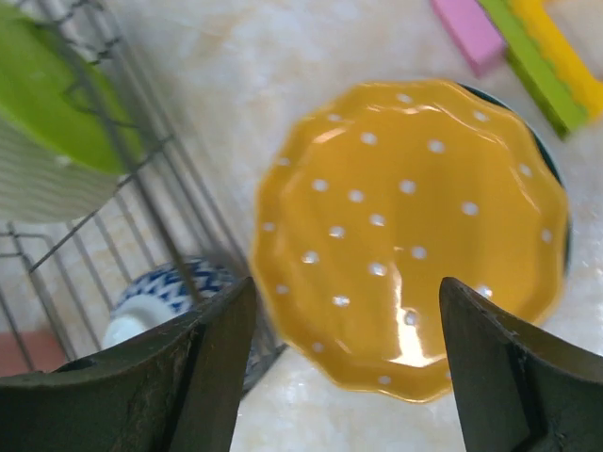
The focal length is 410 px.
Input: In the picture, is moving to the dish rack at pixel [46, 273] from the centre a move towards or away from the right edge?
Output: away from
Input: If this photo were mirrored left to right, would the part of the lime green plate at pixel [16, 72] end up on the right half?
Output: yes
